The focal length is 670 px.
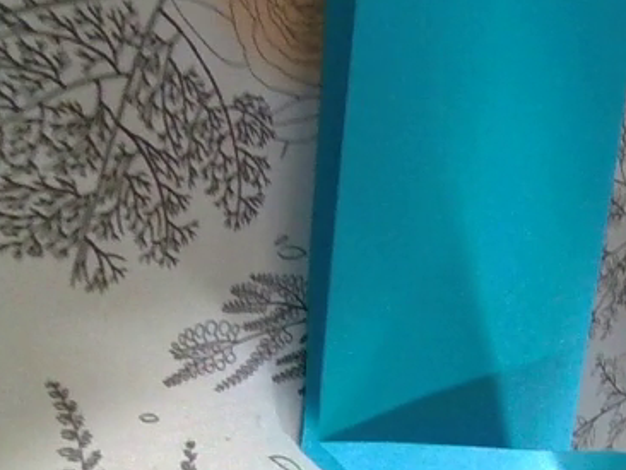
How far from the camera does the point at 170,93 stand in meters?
0.110

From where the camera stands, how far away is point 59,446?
0.107 meters

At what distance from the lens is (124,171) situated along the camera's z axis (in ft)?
0.352

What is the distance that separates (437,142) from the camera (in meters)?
0.136

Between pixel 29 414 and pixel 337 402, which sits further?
pixel 337 402

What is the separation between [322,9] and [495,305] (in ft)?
0.247

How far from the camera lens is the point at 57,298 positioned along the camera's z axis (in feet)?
0.341

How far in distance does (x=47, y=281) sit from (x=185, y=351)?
0.027 meters

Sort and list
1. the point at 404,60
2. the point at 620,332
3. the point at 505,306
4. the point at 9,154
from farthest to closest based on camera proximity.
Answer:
the point at 620,332 > the point at 505,306 > the point at 404,60 > the point at 9,154

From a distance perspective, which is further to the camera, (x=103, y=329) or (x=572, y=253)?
(x=572, y=253)

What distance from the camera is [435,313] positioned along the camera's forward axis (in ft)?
0.468

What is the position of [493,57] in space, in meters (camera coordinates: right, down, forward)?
(0.038, -0.037, 0.141)

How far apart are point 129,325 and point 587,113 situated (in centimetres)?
11.8

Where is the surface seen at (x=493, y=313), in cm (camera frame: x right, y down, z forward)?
(4.2, 1.8, 15.3)

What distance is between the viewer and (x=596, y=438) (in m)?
0.205

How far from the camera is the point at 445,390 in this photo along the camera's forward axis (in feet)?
0.482

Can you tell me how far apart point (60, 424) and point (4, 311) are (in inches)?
0.83

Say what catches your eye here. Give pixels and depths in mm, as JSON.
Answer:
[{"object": "paper", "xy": [471, 188], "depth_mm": 143}]
